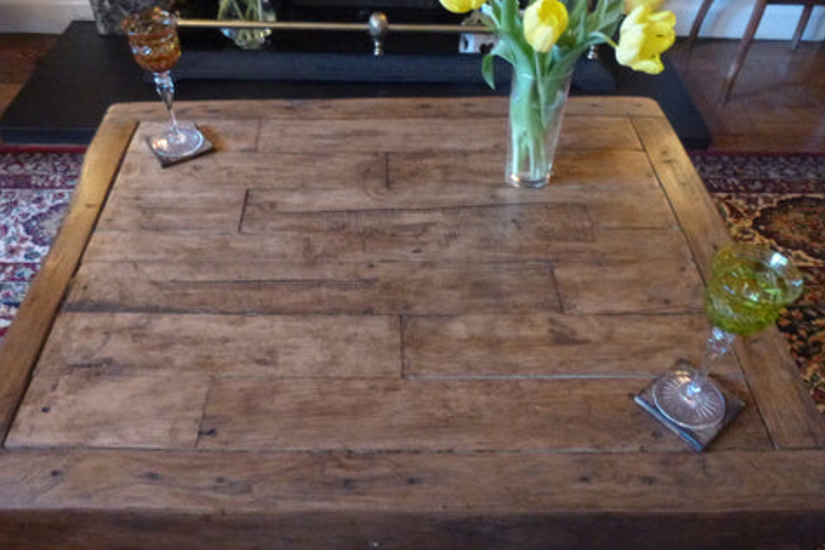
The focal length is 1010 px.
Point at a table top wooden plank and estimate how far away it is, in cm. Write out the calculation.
Location: (439, 415)
Edges: (209, 415), (757, 420)
Size in pixels = sqrt((757 - 209)**2 + (420 - 415)**2) = 548 px
Physical size ~ 61.9 cm
Depth = focal length * physical size / size in pixels = 1010 * 61.9 / 548 = 114.1 cm
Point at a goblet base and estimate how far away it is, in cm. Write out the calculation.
Location: (688, 404)
Edges: (653, 385), (723, 418)
Size in pixels = sqrt((723 - 653)**2 + (418 - 385)**2) = 77 px
Physical size ~ 8.7 cm
Depth = focal length * physical size / size in pixels = 1010 * 8.7 / 77 = 114.1 cm
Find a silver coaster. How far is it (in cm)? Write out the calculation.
Location: (684, 432)
Edges: (634, 395), (730, 423)
Size in pixels = sqrt((730 - 634)**2 + (423 - 395)**2) = 100 px
Physical size ~ 11.0 cm
Depth = focal length * physical size / size in pixels = 1010 * 11.0 / 100 = 111.1 cm
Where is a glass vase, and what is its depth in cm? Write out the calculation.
Location: (535, 126)
Edges: (524, 187), (543, 75)
Size in pixels = sqrt((543 - 524)**2 + (187 - 75)**2) = 114 px
Physical size ~ 15.4 cm
Depth = focal length * physical size / size in pixels = 1010 * 15.4 / 114 = 136.4 cm
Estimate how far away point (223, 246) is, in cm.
134.6
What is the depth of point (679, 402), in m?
1.145
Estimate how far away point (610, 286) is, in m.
1.289
